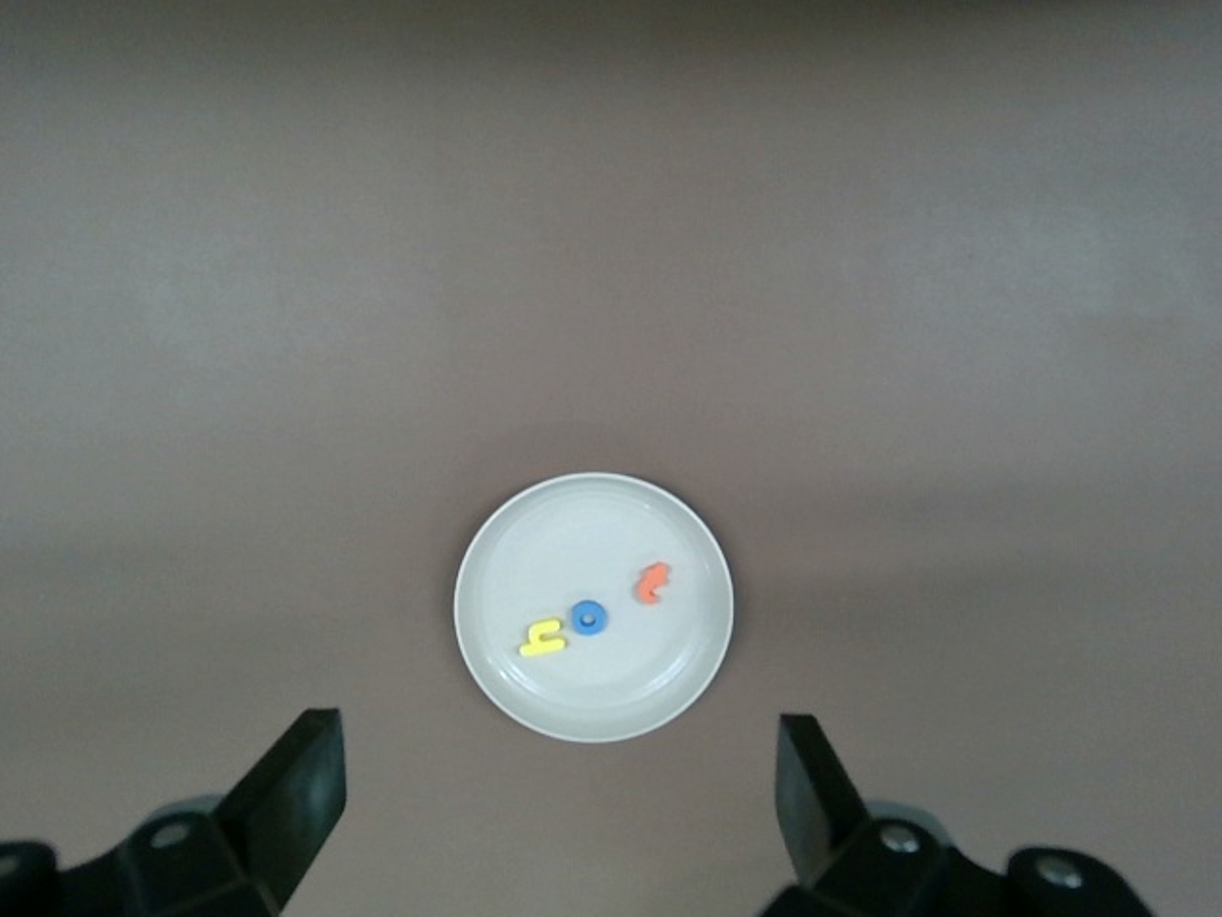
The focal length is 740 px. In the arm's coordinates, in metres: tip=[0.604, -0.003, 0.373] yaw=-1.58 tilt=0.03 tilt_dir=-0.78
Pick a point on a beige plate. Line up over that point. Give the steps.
Beige plate: pixel (594, 526)
Where the gripper would land: (585, 497)
Offset right in the picture ≈ 0.007 m
Offset up in the picture ≈ -0.022 m
Picture right, in the arm's axes = (cos(yaw), sin(yaw)) = (cos(-1.58), sin(-1.58)) = (-0.009, -1.000)
Picture up, in the arm's axes = (-sin(yaw), cos(yaw)) = (1.000, -0.009)
Move = offset right · picture right + offset up · picture up = 0.007 · (-0.009, -1.000) + (-0.022) · (1.000, -0.009) = (-0.022, -0.007) m
New position = tip + move = (0.604, -0.003) + (-0.022, -0.007) = (0.582, -0.010) m
Length of the move = √((-0.022)² + (-0.007)²) = 0.023 m
Already lined up (within 0.02 m)? 0.023 ≥ 0.02, so no
